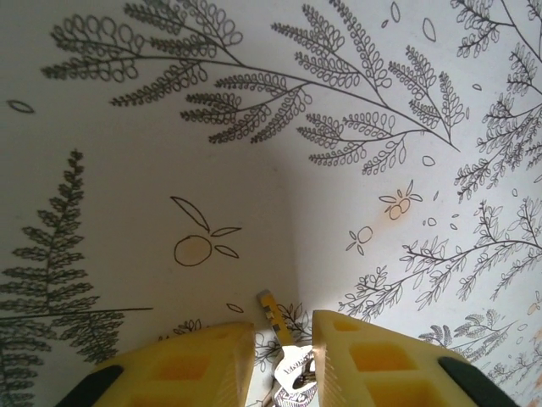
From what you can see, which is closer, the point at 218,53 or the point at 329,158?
the point at 218,53

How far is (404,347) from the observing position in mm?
69

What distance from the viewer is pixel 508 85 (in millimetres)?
109

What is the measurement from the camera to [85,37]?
0.173 ft

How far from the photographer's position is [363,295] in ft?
0.360

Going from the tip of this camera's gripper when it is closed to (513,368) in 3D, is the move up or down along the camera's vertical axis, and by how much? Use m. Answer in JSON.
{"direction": "down", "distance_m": 0.070}

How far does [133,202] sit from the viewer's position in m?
0.065

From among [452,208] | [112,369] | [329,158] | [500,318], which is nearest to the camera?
[112,369]

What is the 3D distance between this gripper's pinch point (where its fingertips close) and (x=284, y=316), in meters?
0.003

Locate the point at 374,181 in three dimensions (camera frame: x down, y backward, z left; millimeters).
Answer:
(-7, -94, -29)

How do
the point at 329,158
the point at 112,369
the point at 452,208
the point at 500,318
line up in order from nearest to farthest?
the point at 112,369 < the point at 329,158 < the point at 452,208 < the point at 500,318

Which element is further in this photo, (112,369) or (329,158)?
(329,158)

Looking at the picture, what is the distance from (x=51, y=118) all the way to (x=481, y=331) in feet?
0.645

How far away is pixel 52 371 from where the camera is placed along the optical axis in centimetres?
6.9

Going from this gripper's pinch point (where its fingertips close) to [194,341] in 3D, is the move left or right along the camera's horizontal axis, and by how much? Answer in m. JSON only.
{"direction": "left", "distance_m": 0.020}

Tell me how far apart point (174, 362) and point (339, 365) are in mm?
36

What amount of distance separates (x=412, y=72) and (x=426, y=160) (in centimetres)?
2.8

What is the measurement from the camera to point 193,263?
76mm

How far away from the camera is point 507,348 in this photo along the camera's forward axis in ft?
0.630

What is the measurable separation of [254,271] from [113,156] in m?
0.043

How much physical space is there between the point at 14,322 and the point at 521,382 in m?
0.292

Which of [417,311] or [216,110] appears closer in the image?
[216,110]

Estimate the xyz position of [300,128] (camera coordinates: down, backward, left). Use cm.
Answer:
(-1.8, -7.7, -0.6)

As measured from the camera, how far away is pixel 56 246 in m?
0.061

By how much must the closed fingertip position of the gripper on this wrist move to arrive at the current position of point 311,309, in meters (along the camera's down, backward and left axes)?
(-0.003, -0.006, -0.009)

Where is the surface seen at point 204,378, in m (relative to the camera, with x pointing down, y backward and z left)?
(0.032, -0.061, 0.013)

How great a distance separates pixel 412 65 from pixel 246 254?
0.216 ft
